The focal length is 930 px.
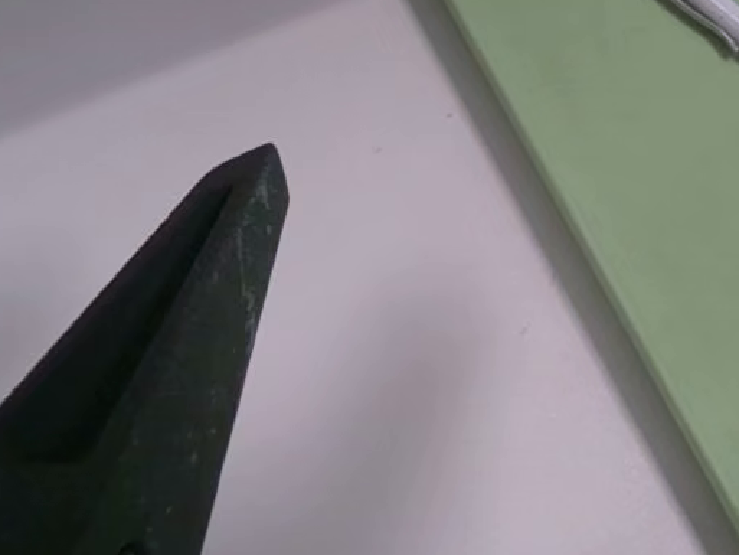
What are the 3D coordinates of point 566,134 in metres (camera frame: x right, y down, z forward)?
(0.053, -0.038, 0.245)

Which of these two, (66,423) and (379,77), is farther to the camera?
(379,77)

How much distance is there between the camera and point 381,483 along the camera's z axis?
226mm

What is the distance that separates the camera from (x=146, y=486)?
0.281 ft

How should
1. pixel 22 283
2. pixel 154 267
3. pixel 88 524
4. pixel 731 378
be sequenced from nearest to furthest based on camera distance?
pixel 88 524 < pixel 154 267 < pixel 731 378 < pixel 22 283

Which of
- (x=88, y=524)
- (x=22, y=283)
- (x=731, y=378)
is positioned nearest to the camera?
(x=88, y=524)

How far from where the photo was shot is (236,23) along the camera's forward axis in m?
0.262

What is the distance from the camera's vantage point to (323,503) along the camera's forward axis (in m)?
0.225

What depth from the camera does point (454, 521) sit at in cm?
22.2

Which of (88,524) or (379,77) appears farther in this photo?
(379,77)

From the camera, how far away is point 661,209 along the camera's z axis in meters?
0.237

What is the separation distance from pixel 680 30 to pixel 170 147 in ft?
0.470

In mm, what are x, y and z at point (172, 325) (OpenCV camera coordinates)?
(-18, 4, 93)

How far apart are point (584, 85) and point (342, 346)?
0.096 metres

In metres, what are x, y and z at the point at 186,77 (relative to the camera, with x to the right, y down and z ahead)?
(-0.047, -0.054, 0.258)

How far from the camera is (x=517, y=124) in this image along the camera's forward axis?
238 millimetres

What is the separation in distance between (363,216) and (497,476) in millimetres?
74

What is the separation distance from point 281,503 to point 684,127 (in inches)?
5.56

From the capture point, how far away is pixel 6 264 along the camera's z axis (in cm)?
24.6

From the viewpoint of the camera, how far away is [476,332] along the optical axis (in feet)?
0.769

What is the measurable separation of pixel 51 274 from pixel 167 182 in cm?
3.5

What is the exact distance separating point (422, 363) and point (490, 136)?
64mm

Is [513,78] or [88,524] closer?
[88,524]
